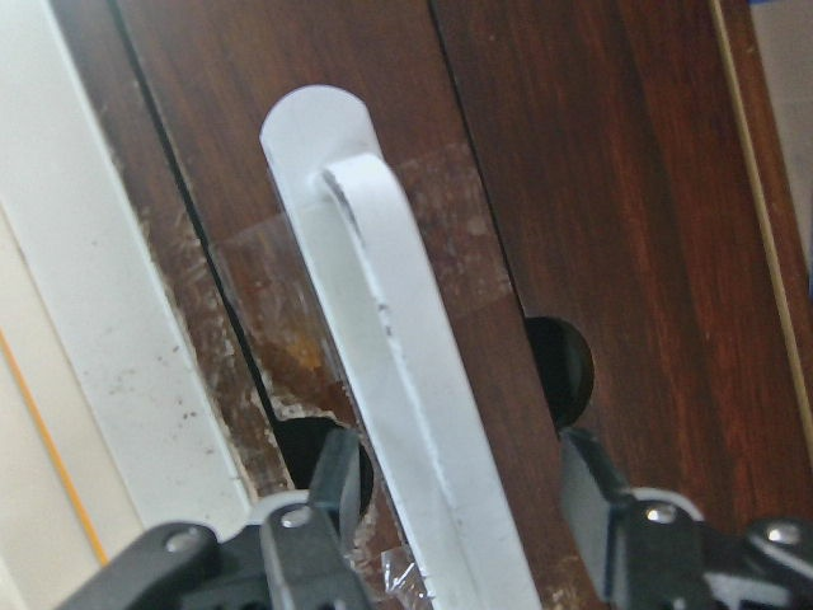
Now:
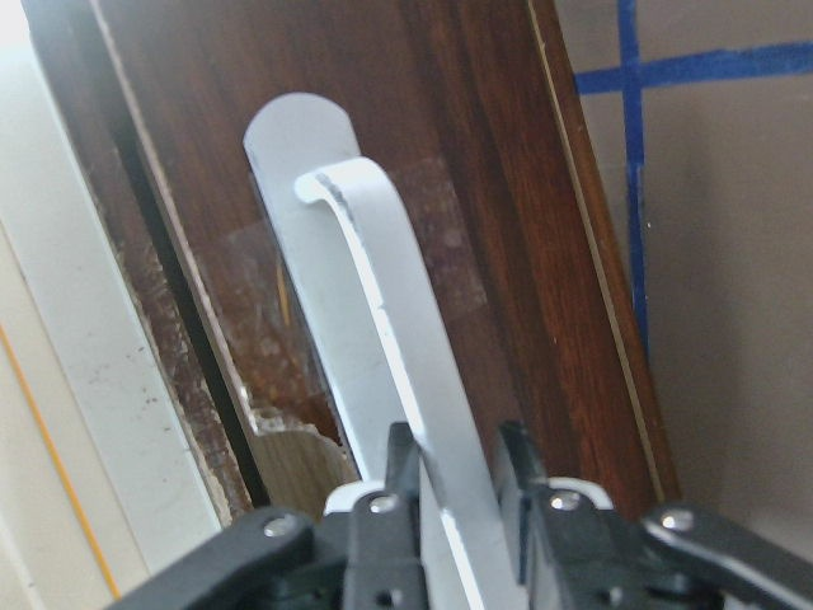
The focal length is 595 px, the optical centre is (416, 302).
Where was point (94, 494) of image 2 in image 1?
[120, 534]
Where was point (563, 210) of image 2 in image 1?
[724, 162]
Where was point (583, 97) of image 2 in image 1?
[757, 7]
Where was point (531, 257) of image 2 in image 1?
[680, 225]
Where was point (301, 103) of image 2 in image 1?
moved
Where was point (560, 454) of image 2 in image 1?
[709, 482]
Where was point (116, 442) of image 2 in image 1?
[146, 469]
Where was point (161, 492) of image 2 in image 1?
hidden
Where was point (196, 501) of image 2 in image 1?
hidden
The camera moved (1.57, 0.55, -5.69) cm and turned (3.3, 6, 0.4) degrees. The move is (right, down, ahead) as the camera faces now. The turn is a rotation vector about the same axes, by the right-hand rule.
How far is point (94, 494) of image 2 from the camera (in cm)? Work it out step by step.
Match in image 1: (120, 534)
Lens distortion: small
Without the rotation = (120, 534) rotated by (-3.3, -6, -0.4) degrees = (30, 593)
Shift in y = 593 - 494 = 99 px
Pixels from centre = 593 - 302 = 291 px
Depth = (focal length * move down - pixels from centre * move ahead) / shift = (595 * 0.55 - 291 * (-5.69)) / 99 = (327.25 - (-1655.79)) / 99 = 1983.04 / 99 = 20.0 cm
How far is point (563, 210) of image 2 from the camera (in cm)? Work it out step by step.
Match in image 1: (724, 162)
Lens distortion: small
Without the rotation = (724, 162) rotated by (-3.3, -6, -0.4) degrees = (645, 202)
Shift in x = 645 - 563 = 82 px
Pixels from centre = 645 - 416 = 229 px
Depth = (focal length * move right - pixels from centre * move ahead) / shift = (595 * 1.57 - 229 * (-5.69)) / 82 = (934.15 - (-1303.01)) / 82 = 2237.16 / 82 = 27.3 cm
